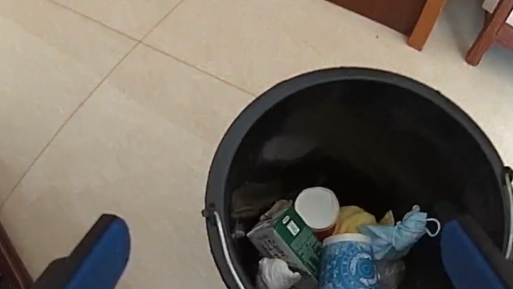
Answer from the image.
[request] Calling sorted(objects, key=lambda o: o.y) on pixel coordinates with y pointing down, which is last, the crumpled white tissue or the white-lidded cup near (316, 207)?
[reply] the crumpled white tissue
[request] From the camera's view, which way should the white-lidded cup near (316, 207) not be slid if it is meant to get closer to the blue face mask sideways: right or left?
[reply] left
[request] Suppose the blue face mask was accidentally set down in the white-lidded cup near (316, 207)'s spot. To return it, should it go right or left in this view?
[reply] right
